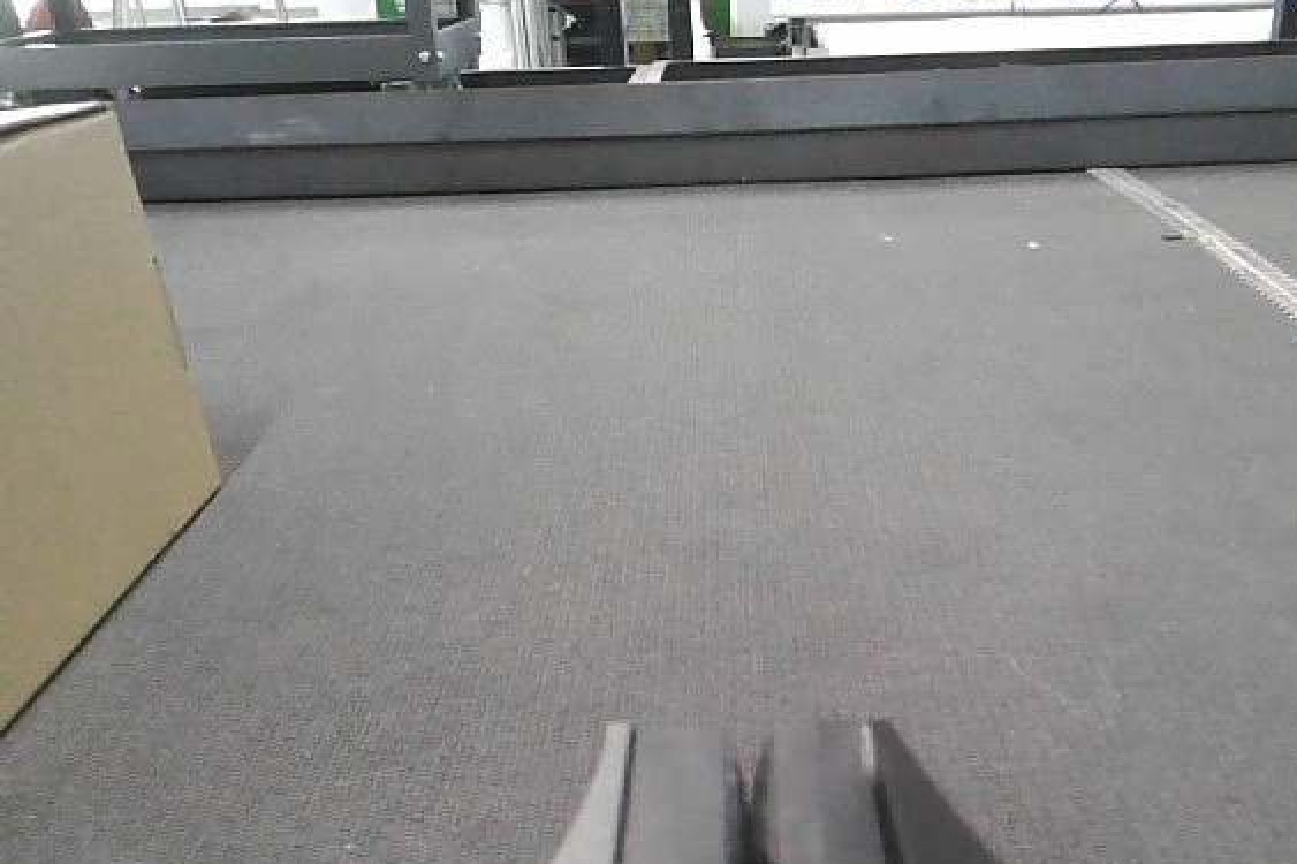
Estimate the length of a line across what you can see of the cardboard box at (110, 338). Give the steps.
Real size ≈ 17.9 cm
Edges: (110, 109), (110, 611)
Size in the image = 611 − 109 = 502 px
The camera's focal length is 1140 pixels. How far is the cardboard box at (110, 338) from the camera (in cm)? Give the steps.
Depth = focal length × real size ÷ size in the image = 1140 × 17.9 ÷ 502 = 40.6 cm
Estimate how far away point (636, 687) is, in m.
0.350
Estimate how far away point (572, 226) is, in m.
0.856
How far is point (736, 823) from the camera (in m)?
0.096
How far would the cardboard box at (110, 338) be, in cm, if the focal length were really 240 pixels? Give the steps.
Depth = focal length × real size ÷ size in the image = 240 × 17.9 ÷ 502 = 8.6 cm
